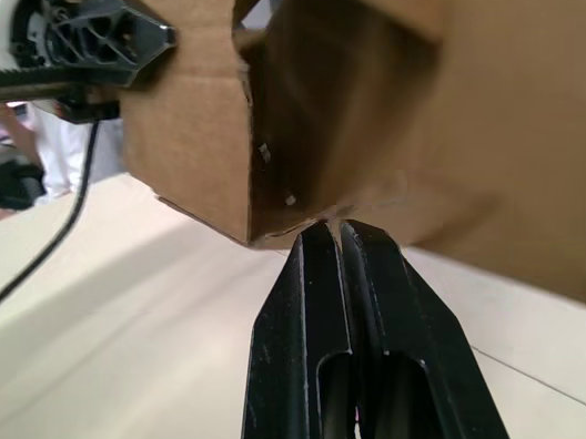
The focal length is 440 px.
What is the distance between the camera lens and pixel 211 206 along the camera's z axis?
140mm

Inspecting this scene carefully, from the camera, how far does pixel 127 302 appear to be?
16.02 inches

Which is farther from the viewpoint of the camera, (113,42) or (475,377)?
(113,42)

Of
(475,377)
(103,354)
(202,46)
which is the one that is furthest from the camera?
(103,354)

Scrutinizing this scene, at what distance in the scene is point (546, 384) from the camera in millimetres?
252

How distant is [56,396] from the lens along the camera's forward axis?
0.32 m

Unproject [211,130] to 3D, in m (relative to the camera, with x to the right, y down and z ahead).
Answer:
(-0.024, -0.027, 0.130)

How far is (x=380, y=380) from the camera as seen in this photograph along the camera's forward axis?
2.41 inches

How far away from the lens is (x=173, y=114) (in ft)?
0.48

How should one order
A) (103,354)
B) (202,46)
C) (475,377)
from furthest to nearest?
(103,354), (202,46), (475,377)

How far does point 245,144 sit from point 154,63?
0.170 ft

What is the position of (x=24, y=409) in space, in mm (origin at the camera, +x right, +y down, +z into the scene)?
(-196, 139, 317)

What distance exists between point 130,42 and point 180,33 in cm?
2.5

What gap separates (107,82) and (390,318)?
0.15 metres

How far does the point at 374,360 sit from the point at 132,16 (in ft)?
0.42

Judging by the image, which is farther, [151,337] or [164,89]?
[151,337]

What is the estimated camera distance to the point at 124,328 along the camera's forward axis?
37.6 centimetres

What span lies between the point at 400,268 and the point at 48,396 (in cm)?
34.5

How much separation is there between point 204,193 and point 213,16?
0.05m

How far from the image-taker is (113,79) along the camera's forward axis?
0.524 ft

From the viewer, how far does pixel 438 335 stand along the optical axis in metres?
0.06

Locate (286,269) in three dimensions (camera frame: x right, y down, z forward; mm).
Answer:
(-1, 9, 77)

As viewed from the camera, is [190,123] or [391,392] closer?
[391,392]
